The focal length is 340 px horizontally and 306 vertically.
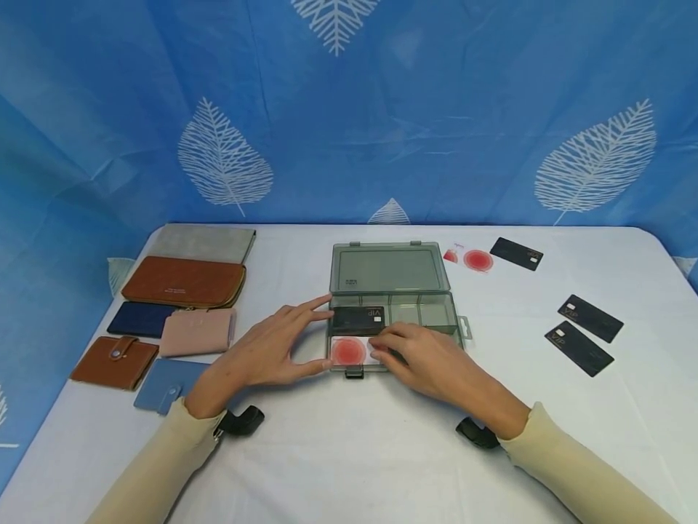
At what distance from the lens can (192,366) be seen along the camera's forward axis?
0.512 metres

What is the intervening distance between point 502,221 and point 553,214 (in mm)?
90

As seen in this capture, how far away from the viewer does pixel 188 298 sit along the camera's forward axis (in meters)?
0.574

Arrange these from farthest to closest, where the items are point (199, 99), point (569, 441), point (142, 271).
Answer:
point (142, 271) → point (199, 99) → point (569, 441)

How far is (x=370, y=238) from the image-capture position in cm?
66.6

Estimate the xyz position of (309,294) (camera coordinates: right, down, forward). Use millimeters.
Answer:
(-67, 61, 576)

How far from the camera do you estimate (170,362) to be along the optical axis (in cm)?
51.8

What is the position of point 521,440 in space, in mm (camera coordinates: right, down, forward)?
(184, 212, 362)

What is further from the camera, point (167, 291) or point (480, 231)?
point (480, 231)

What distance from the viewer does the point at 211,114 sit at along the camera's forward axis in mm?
514

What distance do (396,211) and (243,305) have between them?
1.155ft

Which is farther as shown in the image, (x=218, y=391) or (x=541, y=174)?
(x=541, y=174)

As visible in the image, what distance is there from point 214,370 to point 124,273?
12.93 inches

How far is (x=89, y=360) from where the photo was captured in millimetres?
523

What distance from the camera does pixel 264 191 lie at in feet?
2.102

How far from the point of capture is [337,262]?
62.8 cm

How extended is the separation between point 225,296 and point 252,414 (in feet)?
0.709

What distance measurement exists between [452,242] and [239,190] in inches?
16.29

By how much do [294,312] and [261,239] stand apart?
0.772ft

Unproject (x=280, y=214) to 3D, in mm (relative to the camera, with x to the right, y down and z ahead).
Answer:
(-139, -106, 696)

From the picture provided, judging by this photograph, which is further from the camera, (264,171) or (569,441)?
(264,171)

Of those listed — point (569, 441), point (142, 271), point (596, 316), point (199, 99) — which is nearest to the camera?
point (569, 441)

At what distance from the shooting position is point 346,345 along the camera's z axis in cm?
51.7
